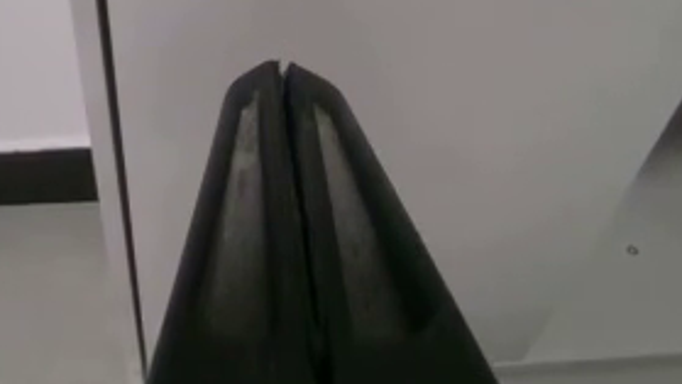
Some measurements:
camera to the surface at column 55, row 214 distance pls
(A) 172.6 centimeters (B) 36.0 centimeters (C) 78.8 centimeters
(C) 78.8 centimeters
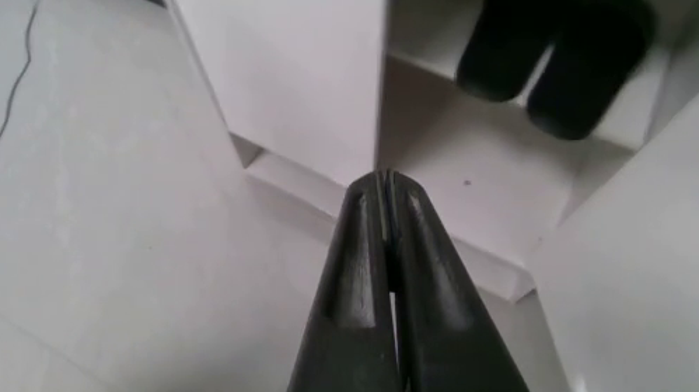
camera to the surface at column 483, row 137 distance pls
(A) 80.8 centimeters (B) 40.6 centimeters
(A) 80.8 centimeters
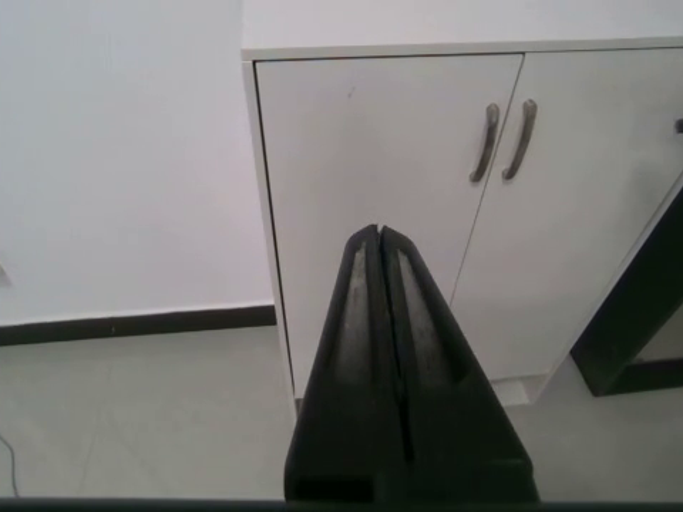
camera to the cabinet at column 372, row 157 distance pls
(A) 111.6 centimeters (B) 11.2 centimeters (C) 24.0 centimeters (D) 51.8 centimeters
(D) 51.8 centimeters
